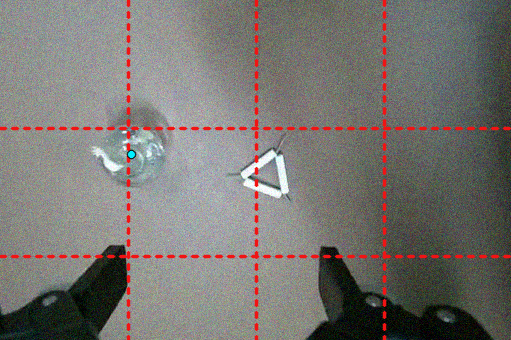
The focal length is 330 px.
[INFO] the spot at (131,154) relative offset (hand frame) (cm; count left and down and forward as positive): [12.3, -1.2, 22.2]
